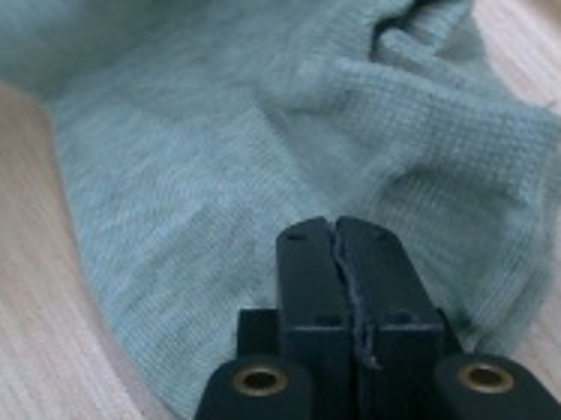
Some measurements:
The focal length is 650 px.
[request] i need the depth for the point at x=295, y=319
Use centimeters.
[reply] 7.0 cm
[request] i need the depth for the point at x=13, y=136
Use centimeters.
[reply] 13.7 cm
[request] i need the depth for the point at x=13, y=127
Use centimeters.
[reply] 13.8 cm
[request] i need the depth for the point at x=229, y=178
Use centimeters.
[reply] 10.3 cm
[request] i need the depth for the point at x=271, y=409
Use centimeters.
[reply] 6.0 cm
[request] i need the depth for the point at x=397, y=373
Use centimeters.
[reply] 6.7 cm
